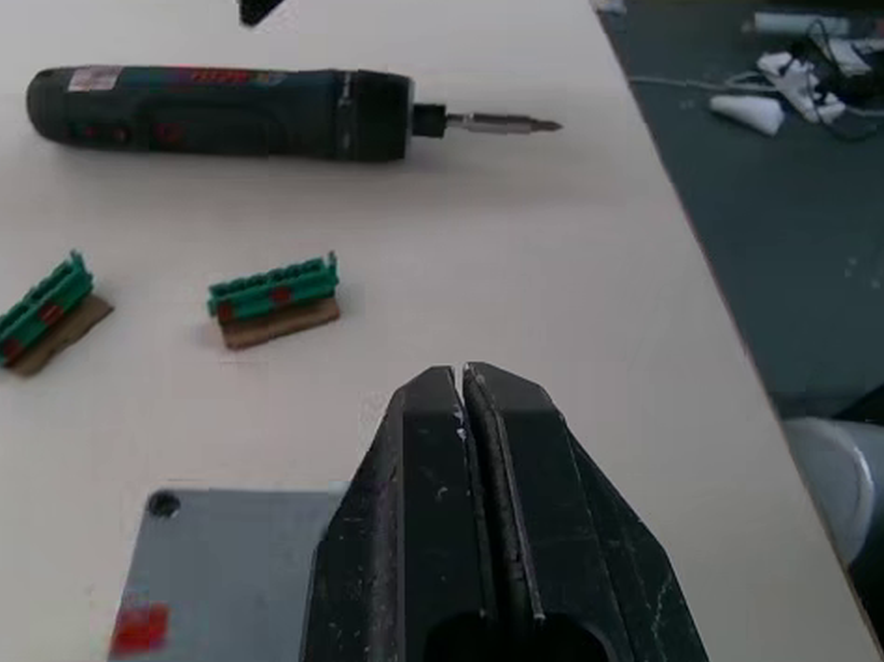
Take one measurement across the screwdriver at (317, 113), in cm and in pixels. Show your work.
Real size ≈ 23.1 cm
Opposite edges: (26, 101), (559, 124)
Size in pixels = √((559 − 26)² + (124 − 101)²) = 533 px
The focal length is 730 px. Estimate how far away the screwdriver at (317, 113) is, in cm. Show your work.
Depth = focal length × real size / size in pixels = 730 × 23.1 / 533 = 31.6 cm
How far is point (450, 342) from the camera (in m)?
0.26
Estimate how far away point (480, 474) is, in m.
0.07
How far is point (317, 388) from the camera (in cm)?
24.2
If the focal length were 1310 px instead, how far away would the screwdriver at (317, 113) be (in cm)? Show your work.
Depth = focal length × real size / size in pixels = 1310 × 23.1 / 533 = 56.8 cm
